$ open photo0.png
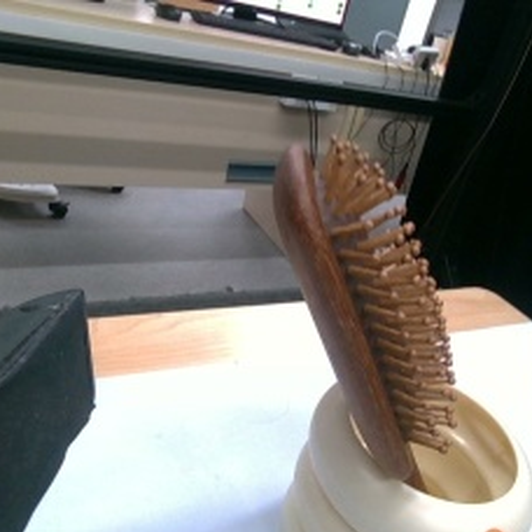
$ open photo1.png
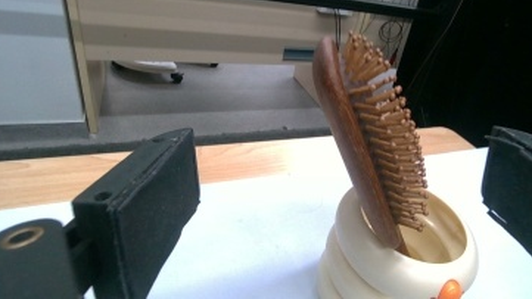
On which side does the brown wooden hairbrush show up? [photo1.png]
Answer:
right
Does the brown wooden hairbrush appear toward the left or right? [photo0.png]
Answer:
right
